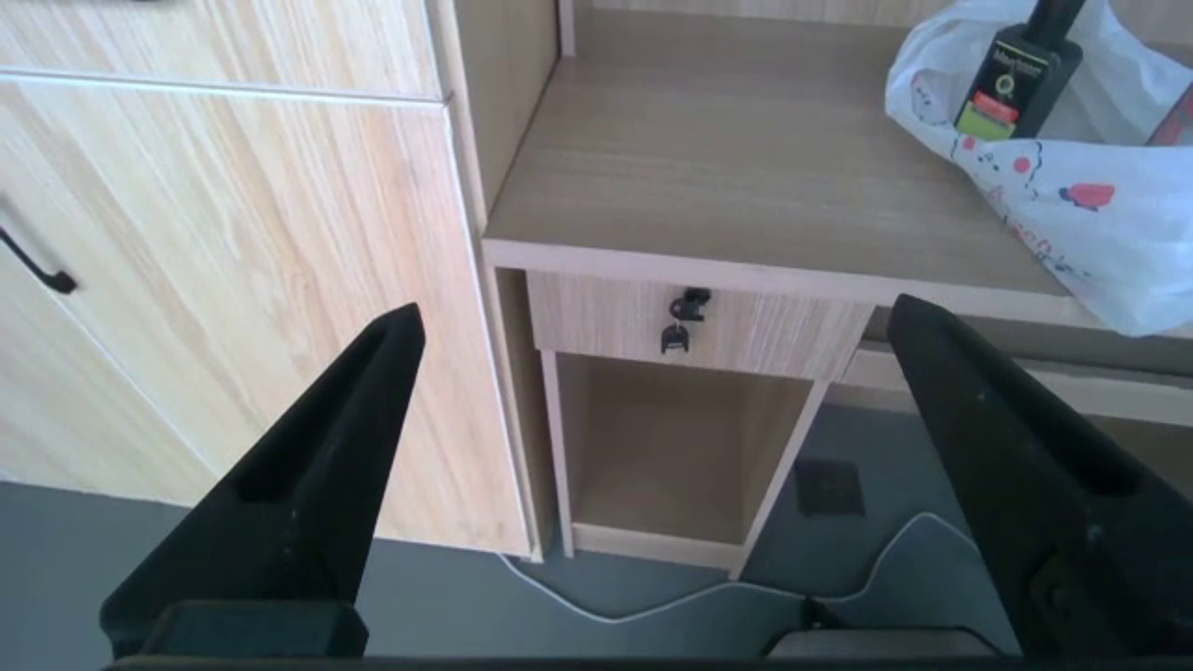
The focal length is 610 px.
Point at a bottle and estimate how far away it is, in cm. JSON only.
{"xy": [1033, 58], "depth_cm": 49.9}
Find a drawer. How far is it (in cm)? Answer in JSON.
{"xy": [785, 336], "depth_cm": 53.8}
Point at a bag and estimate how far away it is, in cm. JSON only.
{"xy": [1087, 192], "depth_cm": 40.8}
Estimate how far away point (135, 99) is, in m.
0.422
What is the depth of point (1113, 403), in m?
0.545
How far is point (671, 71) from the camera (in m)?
0.663
